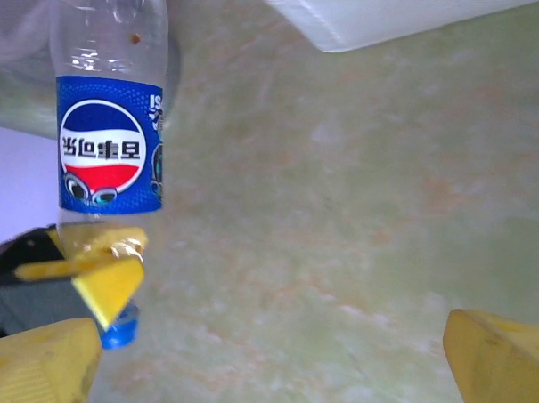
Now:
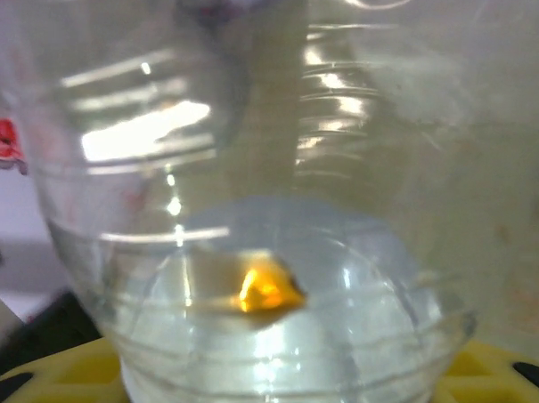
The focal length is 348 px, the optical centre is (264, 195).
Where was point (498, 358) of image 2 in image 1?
on the gripper
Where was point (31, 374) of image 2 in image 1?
on the gripper
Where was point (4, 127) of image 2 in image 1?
out of view
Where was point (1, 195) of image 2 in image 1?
out of view
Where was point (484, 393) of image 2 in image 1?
on the gripper
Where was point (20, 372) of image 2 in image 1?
on the gripper
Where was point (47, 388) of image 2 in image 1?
on the gripper
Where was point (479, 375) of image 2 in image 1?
on the gripper
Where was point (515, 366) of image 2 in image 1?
on the gripper
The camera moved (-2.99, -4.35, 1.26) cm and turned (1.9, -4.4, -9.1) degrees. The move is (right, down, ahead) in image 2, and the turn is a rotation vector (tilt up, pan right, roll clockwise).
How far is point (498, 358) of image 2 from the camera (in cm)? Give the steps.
Match in image 1: it moves with the camera, so can't triangulate
Depth ≈ 6.4 cm
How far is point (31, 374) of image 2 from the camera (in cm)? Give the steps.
Match in image 1: it moves with the camera, so can't triangulate
Depth ≈ 6.3 cm
